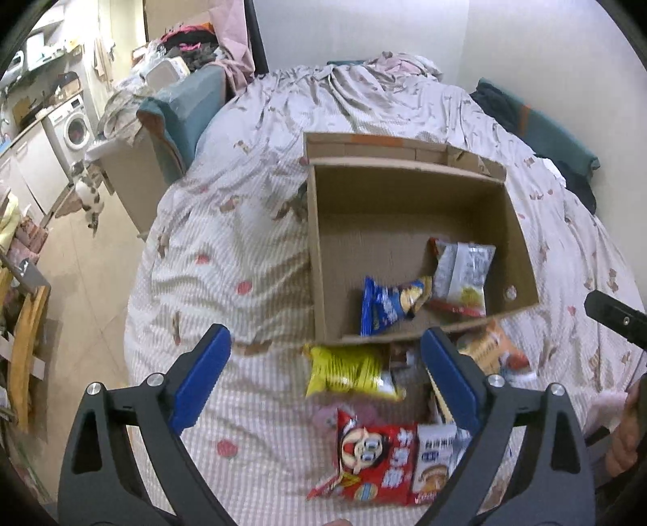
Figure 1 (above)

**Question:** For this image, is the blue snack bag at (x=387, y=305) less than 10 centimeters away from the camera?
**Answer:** no

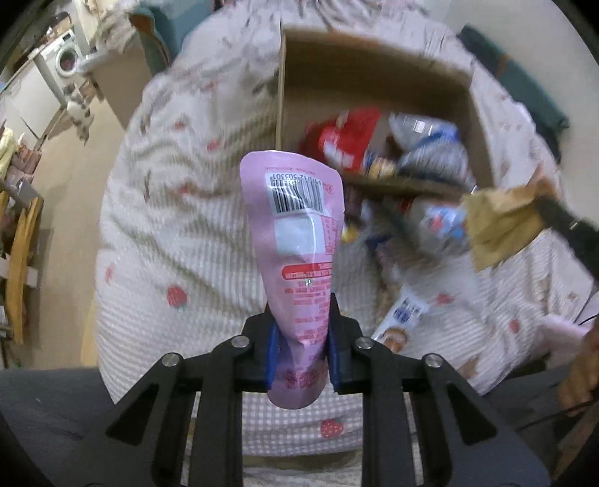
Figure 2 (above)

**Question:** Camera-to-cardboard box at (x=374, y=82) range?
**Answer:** 28.0 centimeters

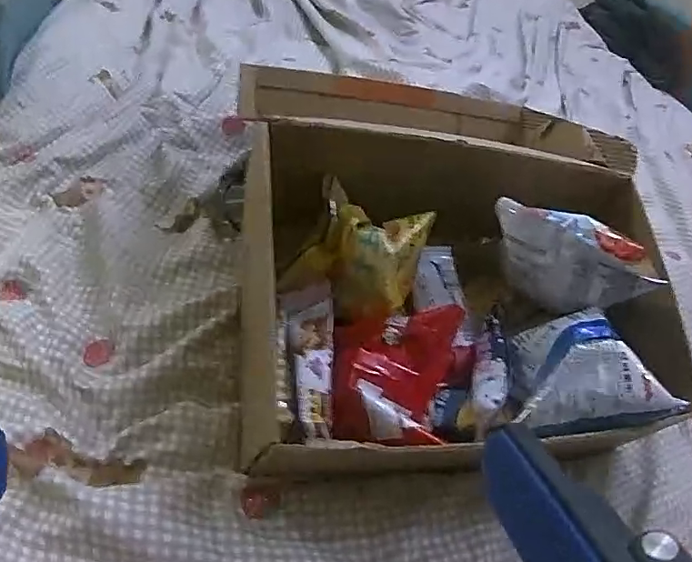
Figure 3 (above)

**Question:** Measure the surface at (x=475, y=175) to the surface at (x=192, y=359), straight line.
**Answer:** 22.0 centimeters

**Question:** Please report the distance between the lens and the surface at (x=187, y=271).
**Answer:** 38.5 centimeters

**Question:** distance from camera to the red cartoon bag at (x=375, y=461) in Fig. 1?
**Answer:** 16.7 centimeters

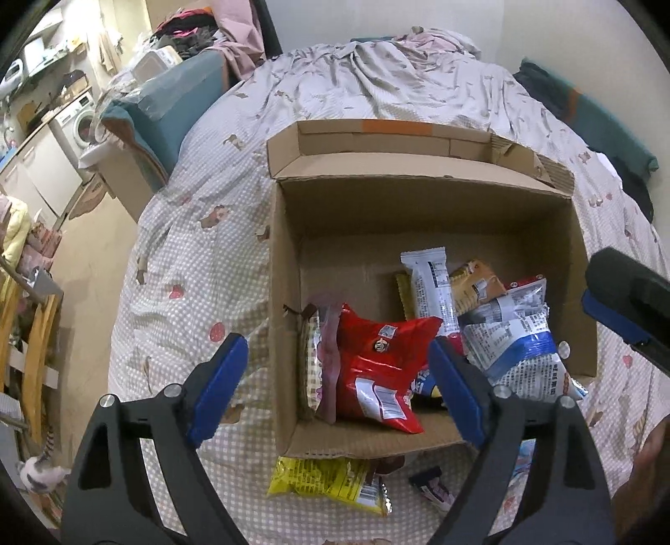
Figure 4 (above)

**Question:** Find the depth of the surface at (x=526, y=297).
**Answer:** 20.2 centimeters

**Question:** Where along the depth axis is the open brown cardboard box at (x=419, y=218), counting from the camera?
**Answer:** 23.2 centimeters

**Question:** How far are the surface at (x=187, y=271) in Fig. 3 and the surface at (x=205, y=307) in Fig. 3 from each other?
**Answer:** 4.9 centimeters

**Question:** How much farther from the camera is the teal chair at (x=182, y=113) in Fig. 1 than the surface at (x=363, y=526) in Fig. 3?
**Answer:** 6.8 centimeters

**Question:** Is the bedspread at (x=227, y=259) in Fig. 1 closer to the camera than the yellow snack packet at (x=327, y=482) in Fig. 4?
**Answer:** no

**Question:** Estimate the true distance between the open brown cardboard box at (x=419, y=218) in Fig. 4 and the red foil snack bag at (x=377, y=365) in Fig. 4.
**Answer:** 13.8 centimeters

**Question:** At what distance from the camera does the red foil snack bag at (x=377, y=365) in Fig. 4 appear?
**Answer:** 17.6 centimeters

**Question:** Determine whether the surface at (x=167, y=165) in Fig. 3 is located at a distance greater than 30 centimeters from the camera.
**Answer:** yes

